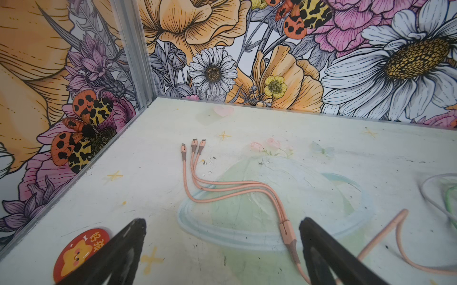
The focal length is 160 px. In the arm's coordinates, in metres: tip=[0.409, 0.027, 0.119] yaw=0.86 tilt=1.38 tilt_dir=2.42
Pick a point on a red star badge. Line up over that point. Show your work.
Red star badge: pixel (81, 251)
Spot straight below the gripper: (217, 283)
Offset right in the image ≈ -0.145 m
Offset up in the image ≈ 0.024 m
Image right, in the arm's axes = (cos(yaw), sin(yaw)) = (cos(0.86), sin(0.86)) = (0.652, 0.758)
Image up, in the arm's axes = (-sin(yaw), cos(yaw)) = (-0.758, 0.652)
Move = offset right * image right + offset up * image up = -0.145 * (0.652, 0.758) + 0.024 * (-0.758, 0.652) = (-0.113, -0.094) m
New position = tip + move = (0.409, 0.027) + (-0.113, -0.094) = (0.296, -0.067) m
Distance to move = sqrt((-0.113)^2 + (-0.094)^2) = 0.147 m
Lined up before moving (within 0.02 m)? 0.147 >= 0.02, so no
